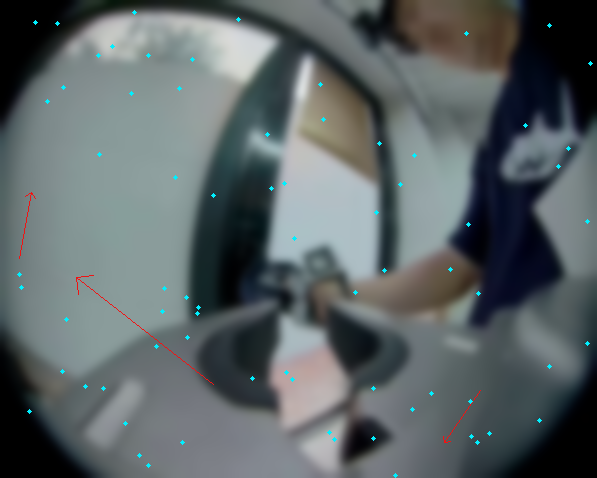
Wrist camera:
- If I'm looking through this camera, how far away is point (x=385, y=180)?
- 0.860 meters.
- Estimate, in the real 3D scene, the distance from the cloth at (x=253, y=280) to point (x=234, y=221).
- 0.142 meters.
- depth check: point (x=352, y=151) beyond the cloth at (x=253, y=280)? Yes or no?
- Yes.
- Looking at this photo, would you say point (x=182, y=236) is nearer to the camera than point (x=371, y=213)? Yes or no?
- Yes.
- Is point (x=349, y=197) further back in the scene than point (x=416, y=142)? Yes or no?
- No.
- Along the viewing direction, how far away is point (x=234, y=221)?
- 0.304 meters.
